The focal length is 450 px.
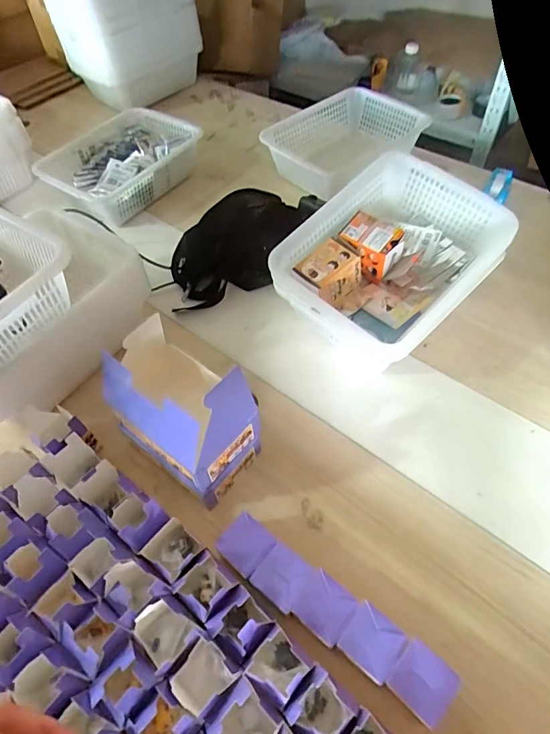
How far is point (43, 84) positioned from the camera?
4.746 feet

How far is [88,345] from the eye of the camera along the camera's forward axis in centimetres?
75.5

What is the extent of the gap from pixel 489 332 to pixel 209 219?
0.593 metres

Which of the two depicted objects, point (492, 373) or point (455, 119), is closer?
point (492, 373)

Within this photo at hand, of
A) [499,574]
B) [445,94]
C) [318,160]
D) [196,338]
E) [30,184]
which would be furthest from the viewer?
[445,94]

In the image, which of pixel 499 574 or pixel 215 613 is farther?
pixel 499 574

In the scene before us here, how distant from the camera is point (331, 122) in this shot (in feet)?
3.935

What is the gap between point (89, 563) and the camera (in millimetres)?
565

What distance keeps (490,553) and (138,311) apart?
26.25 inches

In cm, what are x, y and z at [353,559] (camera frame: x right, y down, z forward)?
(10.7, 26.2, 61.0)

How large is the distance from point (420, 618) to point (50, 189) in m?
1.127

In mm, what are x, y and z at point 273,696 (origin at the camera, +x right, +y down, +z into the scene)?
(-1, 340, 464)

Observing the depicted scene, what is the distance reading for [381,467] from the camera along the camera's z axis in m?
0.663

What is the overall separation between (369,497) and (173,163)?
88.9 cm

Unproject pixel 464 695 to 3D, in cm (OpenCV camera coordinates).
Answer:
(22.2, 38.4, 52.4)

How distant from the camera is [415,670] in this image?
484mm

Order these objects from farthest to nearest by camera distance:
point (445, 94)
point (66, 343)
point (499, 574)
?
point (445, 94)
point (66, 343)
point (499, 574)

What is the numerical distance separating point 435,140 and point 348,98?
52.7 cm

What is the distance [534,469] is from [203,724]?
0.539 m

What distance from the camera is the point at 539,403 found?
0.723m

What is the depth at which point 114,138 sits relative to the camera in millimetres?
1120

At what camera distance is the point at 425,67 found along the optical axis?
1.651m

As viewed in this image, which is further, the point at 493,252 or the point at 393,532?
the point at 493,252
